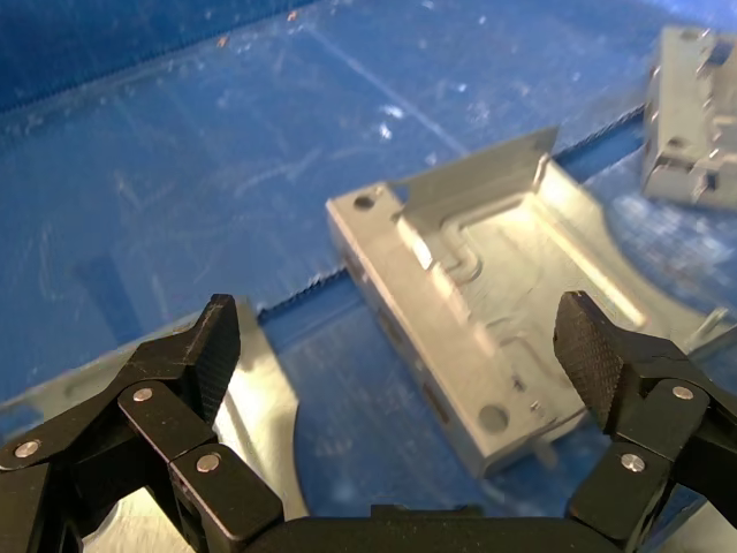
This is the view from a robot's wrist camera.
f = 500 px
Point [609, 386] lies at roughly 12.5 cm from the camera.
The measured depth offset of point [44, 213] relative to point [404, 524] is 16.7 cm.
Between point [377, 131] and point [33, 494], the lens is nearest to point [33, 494].
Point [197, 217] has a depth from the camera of 23.0 cm.
